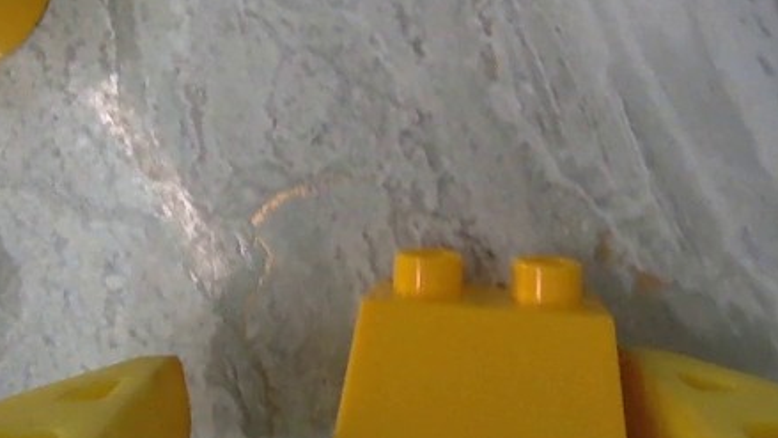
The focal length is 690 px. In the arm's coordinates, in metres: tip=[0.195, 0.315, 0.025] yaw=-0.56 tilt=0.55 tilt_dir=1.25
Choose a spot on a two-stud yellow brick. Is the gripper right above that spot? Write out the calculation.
Two-stud yellow brick: pixel (479, 410)
Where the gripper would land: (400, 387)
Error right in the image: about 0.011 m
Error up in the image: about 0.002 m
Image right, in the arm's axes = (cos(yaw), sin(yaw)) = (cos(-0.56), sin(-0.56)) = (0.847, -0.531)
Image up, in the arm's axes = (-sin(yaw), cos(yaw)) = (0.531, 0.847)
Move = error right * image right + error up * image up = 0.011 * (0.847, -0.531) + 0.002 * (0.531, 0.847) = (0.010, -0.004) m
Goal = tip + move = (0.195, 0.315) + (0.010, -0.004) = (0.205, 0.311) m
Distance to move = sqrt(0.010^2 + (-0.004)^2) = 0.011 m
Lined up (within 0.02 m)? 0.011 < 0.02, so yes
